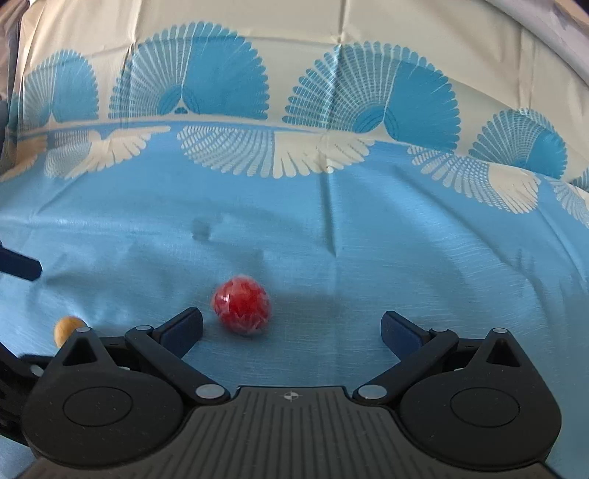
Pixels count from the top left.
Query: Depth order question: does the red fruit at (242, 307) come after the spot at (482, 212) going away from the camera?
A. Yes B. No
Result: B.
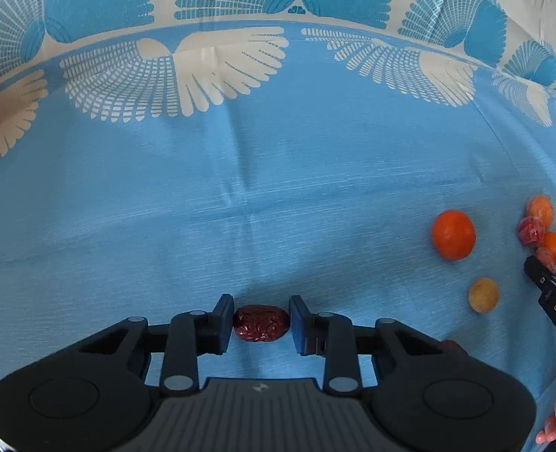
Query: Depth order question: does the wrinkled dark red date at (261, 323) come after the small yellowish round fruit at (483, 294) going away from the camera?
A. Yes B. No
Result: B.
